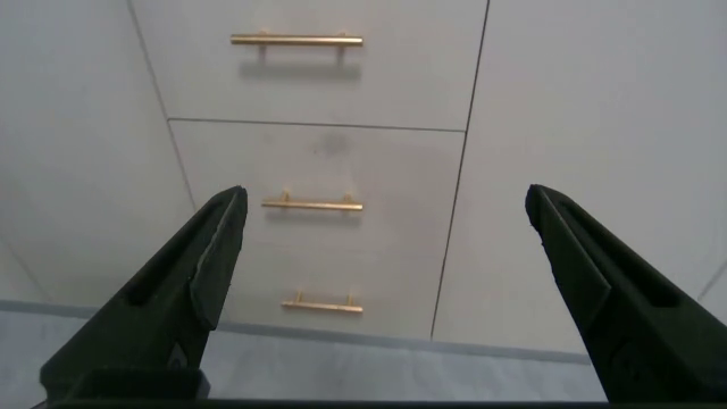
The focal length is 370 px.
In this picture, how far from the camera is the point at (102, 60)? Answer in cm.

about 45.6 centimeters

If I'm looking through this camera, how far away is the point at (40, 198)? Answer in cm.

about 62.2 centimeters

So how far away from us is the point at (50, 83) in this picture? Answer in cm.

about 48.4 centimeters

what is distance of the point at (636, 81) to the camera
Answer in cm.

about 42.3 centimeters

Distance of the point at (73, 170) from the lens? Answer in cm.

about 57.5 centimeters

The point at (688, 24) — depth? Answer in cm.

about 38.3 centimeters

